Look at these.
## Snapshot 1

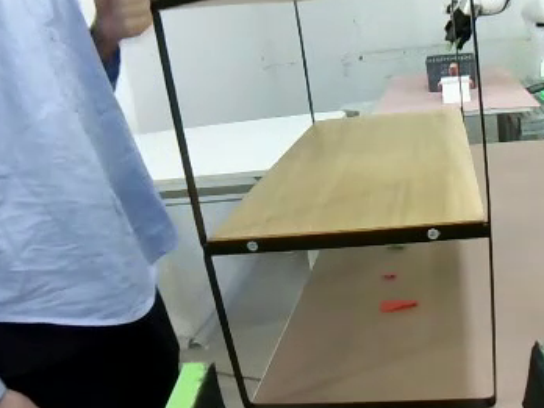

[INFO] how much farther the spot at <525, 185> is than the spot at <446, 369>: 374mm.
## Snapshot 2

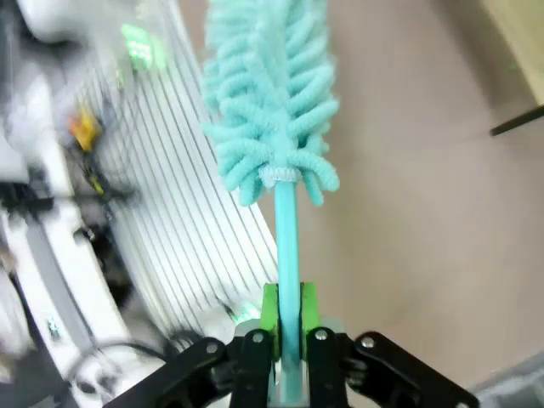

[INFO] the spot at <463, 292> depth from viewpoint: 404mm.
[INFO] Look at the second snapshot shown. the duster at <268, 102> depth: 118mm.
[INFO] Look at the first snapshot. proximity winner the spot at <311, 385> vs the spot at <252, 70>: The spot at <311, 385>.
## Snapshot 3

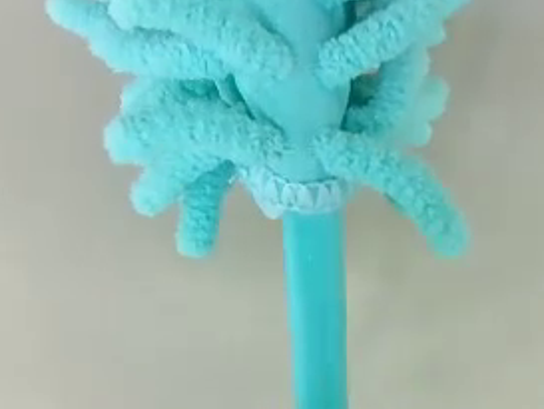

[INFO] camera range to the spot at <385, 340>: 271mm.
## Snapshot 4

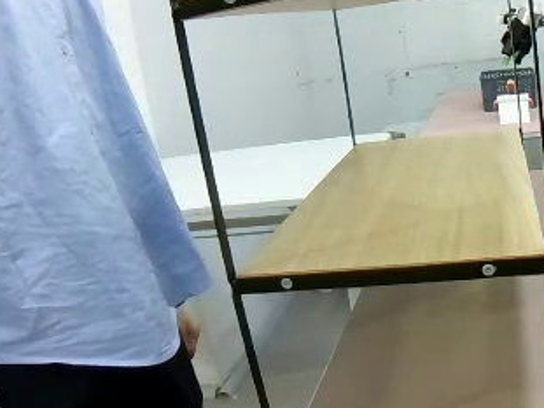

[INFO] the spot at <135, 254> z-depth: 671mm.
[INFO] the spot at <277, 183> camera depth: 1379mm.
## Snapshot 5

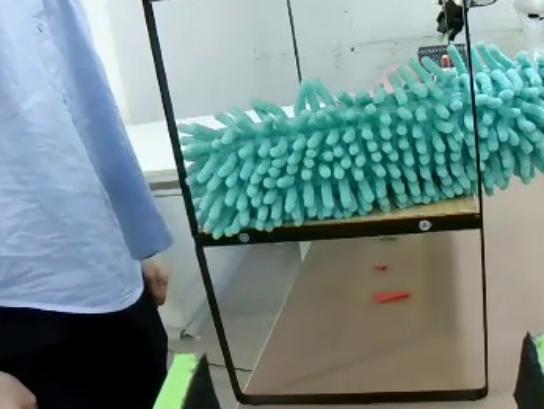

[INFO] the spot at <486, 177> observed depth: 375mm.
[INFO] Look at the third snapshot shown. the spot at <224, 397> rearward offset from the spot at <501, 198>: 50mm.
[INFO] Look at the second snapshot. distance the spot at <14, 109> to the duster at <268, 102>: 1181mm.
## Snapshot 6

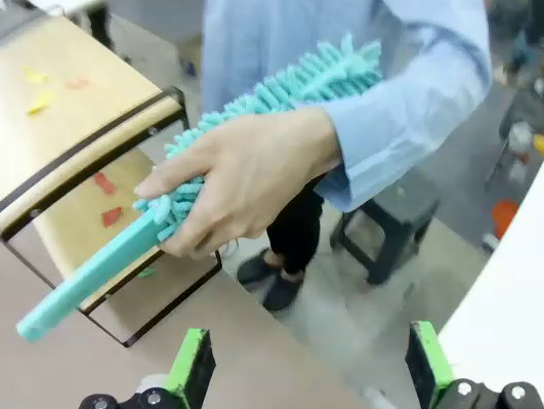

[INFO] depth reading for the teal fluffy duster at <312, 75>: 339mm.
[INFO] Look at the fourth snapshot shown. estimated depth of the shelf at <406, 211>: 475mm.
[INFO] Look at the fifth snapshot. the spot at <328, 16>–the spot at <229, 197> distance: 3346mm.
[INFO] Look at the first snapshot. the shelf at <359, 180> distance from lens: 481mm.
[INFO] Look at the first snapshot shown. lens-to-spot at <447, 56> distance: 2143mm.
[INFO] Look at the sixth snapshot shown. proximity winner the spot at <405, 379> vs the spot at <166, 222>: The spot at <166, 222>.
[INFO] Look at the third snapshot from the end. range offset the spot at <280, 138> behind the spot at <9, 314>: 2646mm.
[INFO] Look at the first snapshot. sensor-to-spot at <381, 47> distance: 3486mm.
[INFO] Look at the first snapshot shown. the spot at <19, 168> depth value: 569mm.
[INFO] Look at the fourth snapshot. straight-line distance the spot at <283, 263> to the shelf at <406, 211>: 115mm.
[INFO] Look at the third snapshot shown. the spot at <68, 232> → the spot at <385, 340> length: 128mm.
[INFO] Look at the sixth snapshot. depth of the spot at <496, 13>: 1482mm.
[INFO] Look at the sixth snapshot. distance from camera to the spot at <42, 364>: 496mm.
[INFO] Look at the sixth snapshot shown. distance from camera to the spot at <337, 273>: 1532mm.
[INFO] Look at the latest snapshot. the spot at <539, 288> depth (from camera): 583mm.
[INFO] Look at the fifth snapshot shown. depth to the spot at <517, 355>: 450mm.
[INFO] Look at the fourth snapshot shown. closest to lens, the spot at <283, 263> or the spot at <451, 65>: The spot at <283, 263>.
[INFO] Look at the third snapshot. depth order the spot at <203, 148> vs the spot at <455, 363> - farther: The spot at <455, 363>.
